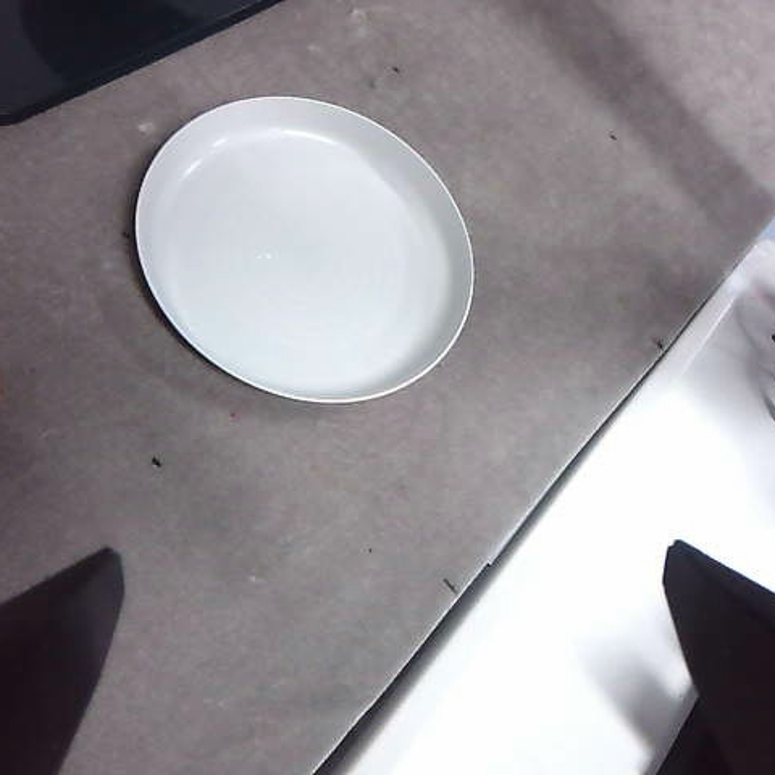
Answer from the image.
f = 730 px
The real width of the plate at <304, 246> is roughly 0.19 metres.
